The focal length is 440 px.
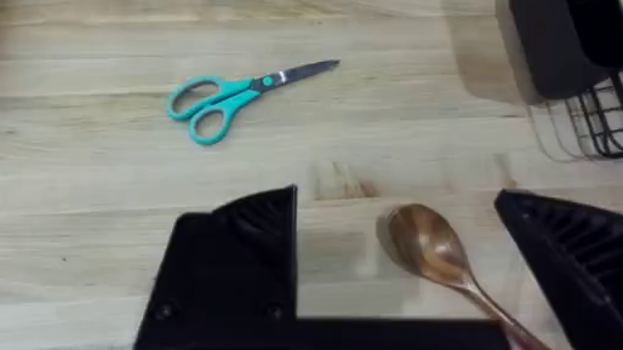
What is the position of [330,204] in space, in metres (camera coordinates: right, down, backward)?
(0.021, 0.033, -0.504)

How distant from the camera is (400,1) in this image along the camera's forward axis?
0.563m

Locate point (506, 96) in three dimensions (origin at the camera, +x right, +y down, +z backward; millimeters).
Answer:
(240, -97, -549)

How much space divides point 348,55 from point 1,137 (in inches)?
16.22

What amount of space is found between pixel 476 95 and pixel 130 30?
1.410 feet

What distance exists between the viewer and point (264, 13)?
54.3 cm

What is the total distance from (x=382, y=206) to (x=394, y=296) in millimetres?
99

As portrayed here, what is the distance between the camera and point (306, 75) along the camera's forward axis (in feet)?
1.733

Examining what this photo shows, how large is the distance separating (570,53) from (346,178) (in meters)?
0.259

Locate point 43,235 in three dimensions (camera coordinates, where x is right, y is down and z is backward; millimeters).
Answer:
(-290, 65, -470)

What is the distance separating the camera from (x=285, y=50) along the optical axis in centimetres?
53.6

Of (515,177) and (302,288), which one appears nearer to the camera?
(302,288)

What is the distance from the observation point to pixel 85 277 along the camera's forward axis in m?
0.466

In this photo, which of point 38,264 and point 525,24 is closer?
point 38,264

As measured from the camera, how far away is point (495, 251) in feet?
1.675

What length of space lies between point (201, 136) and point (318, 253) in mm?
189

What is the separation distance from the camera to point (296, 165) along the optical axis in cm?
50.9

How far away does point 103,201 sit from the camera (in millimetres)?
483

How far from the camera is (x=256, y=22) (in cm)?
54.0

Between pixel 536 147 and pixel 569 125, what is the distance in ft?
0.174
